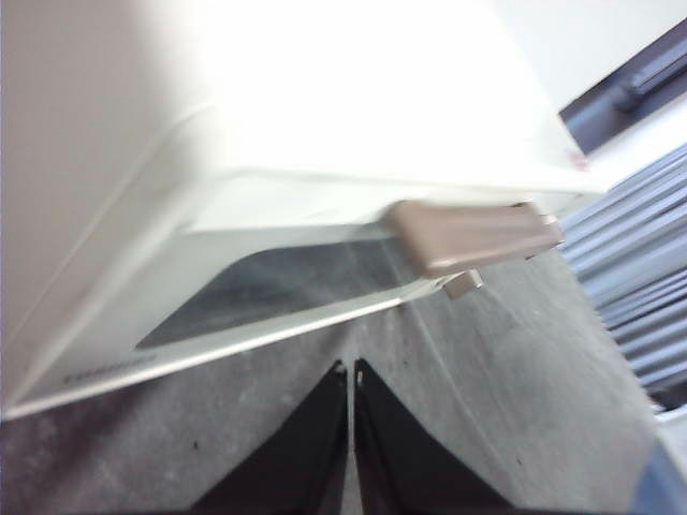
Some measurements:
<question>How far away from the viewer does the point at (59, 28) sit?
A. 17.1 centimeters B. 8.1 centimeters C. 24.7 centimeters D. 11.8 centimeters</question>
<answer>D</answer>
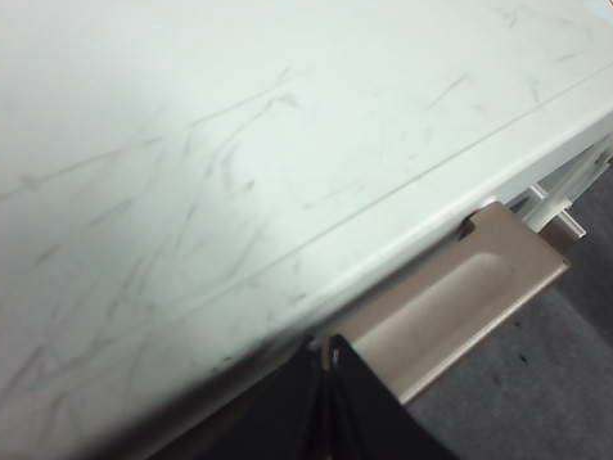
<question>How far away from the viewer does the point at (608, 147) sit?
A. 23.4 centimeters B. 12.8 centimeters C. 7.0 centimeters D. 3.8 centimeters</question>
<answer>A</answer>
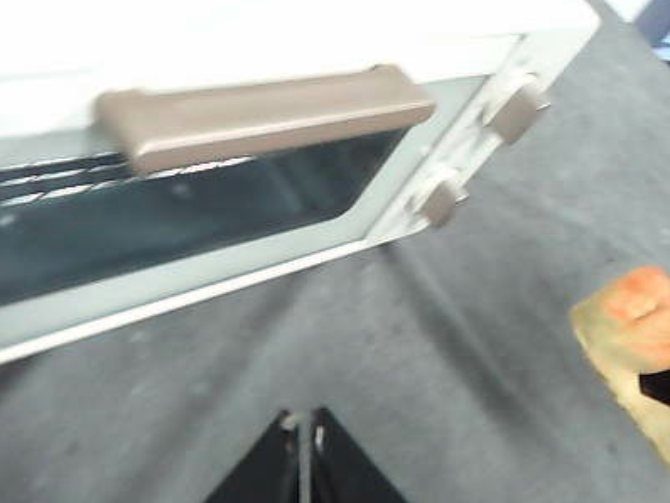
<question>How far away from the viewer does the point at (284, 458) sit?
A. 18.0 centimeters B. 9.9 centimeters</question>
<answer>B</answer>
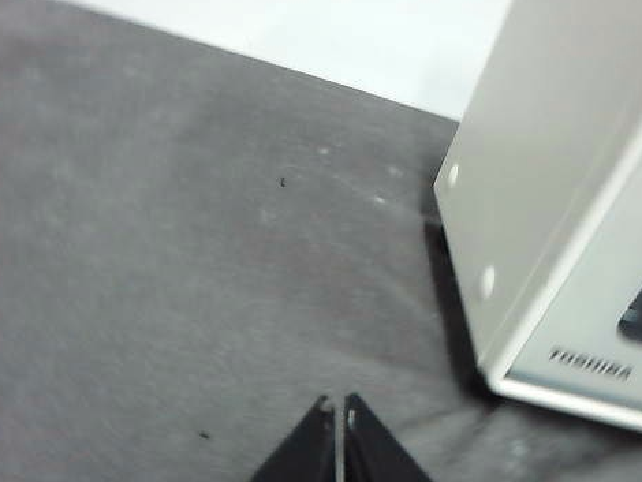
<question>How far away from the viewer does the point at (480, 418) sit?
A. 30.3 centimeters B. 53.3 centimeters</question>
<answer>A</answer>
